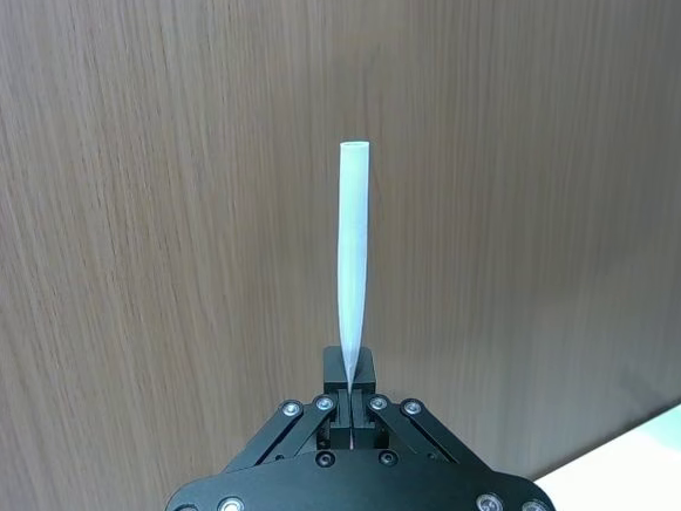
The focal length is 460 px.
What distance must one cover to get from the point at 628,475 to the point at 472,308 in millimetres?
270

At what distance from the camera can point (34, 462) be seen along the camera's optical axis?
0.768ft

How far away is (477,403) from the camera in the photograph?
1.282 ft

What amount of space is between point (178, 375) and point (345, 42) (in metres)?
0.213

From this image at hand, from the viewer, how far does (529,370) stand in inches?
16.34

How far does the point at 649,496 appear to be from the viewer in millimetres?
431

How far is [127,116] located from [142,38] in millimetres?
37

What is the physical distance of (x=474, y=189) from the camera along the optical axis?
336 millimetres

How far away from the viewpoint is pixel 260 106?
250 millimetres

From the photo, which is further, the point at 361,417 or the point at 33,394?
the point at 33,394

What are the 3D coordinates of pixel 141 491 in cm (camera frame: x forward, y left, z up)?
(26.5, 11.7, -13.9)

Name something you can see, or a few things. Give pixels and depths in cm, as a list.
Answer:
- straw [353, 259]: 15.5 cm
- wood wall [133, 211]: 23.1 cm

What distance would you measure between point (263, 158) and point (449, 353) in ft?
0.689

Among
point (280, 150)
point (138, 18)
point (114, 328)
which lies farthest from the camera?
point (280, 150)

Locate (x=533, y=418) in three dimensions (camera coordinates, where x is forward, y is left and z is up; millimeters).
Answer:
(434, -182, -154)

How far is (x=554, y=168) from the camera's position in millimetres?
373

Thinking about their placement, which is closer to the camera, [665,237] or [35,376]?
[35,376]

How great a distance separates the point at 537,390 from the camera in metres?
0.427
